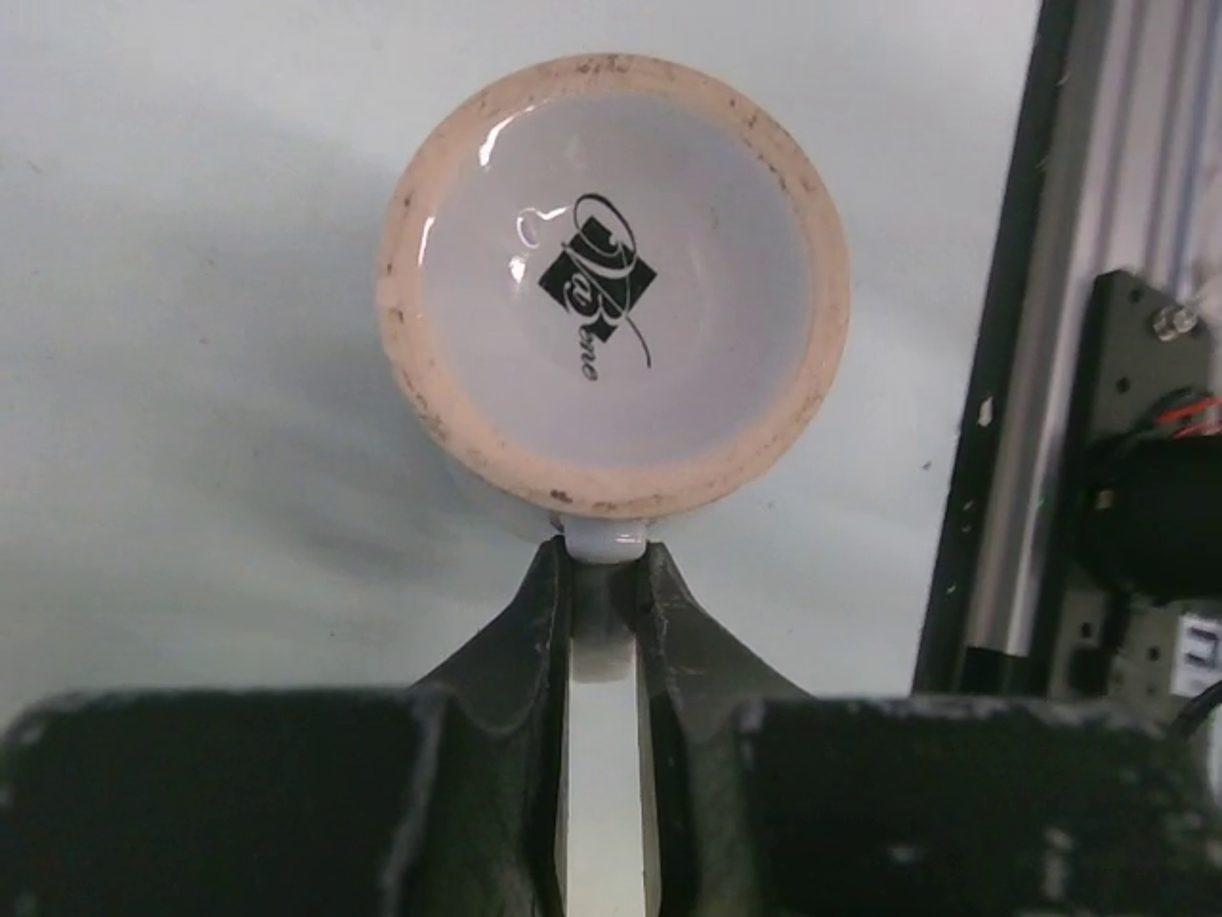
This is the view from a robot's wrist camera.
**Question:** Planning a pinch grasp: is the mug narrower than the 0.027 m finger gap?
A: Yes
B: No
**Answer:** B

